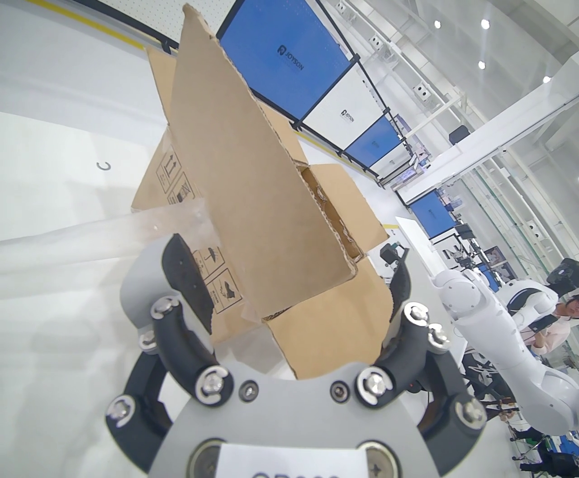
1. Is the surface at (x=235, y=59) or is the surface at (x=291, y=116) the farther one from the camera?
The surface at (x=291, y=116)
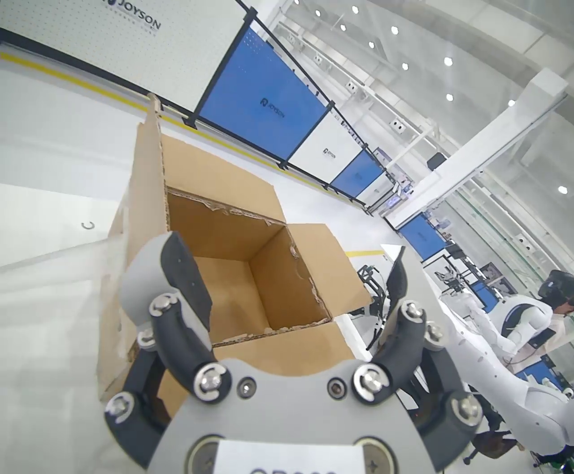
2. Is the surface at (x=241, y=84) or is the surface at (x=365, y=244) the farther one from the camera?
The surface at (x=365, y=244)
